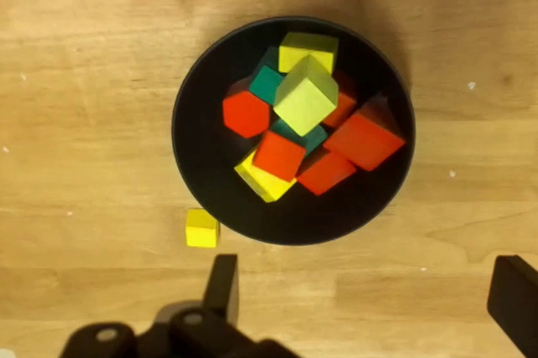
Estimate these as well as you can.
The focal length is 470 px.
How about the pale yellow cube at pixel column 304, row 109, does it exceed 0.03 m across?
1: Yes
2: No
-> 1
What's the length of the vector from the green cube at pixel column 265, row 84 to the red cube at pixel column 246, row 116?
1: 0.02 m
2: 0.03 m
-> 2
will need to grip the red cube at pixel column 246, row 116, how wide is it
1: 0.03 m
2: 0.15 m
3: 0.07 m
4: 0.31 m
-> 1
